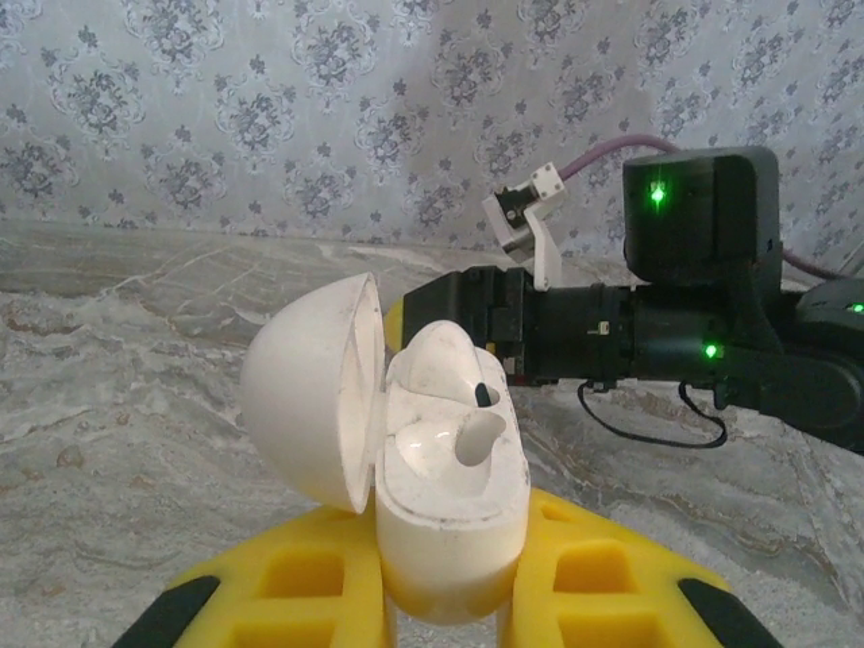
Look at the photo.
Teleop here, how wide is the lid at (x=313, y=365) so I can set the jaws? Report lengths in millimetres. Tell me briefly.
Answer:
20 mm wide.
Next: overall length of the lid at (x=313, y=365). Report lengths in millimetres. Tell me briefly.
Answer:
Approximately 29 mm.
